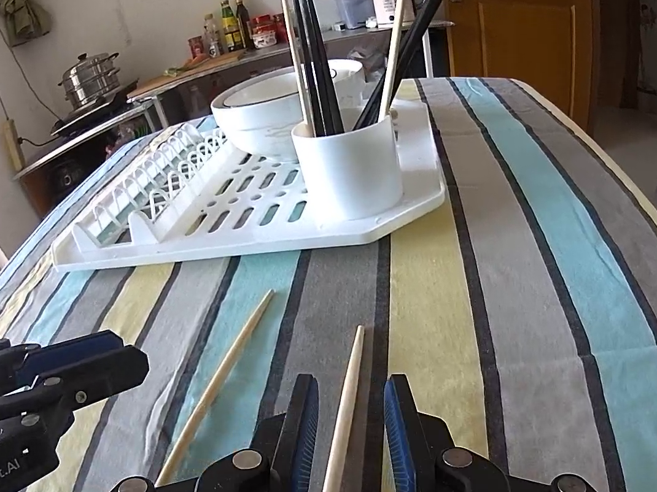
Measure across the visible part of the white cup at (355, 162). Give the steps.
True size: about 6.3 cm
Edges: (302, 176), (397, 152)
Size in pixels = sqrt((397 - 302)^2 + (176 - 152)^2) = 98 px
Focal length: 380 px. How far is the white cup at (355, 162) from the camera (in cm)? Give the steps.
Depth = focal length * true size / size in pixels = 380 * 6.3 / 98 = 24.4 cm
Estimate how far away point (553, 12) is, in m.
1.11
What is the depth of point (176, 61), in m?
1.36
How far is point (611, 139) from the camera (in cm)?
178.7
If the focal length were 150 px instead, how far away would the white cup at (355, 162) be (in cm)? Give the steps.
Depth = focal length * true size / size in pixels = 150 * 6.3 / 98 = 9.6 cm
